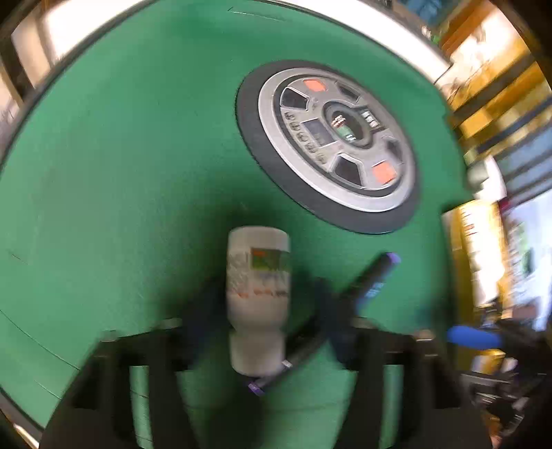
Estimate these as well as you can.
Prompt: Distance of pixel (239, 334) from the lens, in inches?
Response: 3.8 in from the camera.

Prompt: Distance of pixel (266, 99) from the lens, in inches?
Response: 6.7 in from the camera.

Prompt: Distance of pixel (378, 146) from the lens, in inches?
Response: 7.5 in from the camera.

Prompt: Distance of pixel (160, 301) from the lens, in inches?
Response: 4.5 in from the camera.

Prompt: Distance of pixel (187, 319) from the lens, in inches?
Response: 3.1 in from the camera.

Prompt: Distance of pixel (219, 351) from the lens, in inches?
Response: 4.5 in from the camera.

